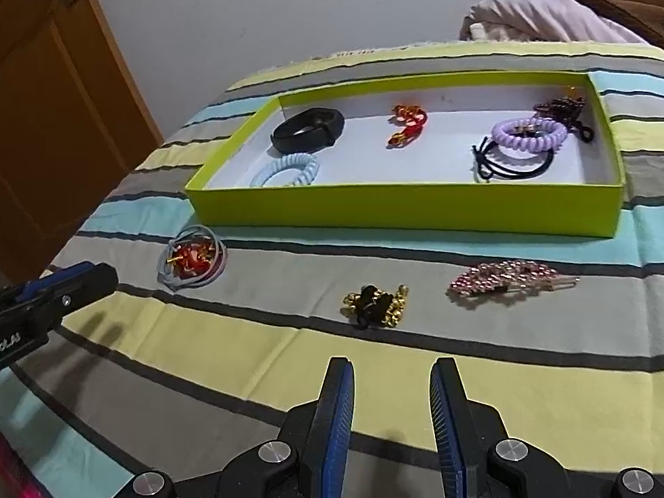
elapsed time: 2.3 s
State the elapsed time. 2.3 s
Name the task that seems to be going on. Sorting hair accessories into a box
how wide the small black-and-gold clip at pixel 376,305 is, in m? 0.020 m
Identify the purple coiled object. It is a spiral hair tie.
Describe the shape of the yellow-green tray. It is a shallow rectangular box with an open top.
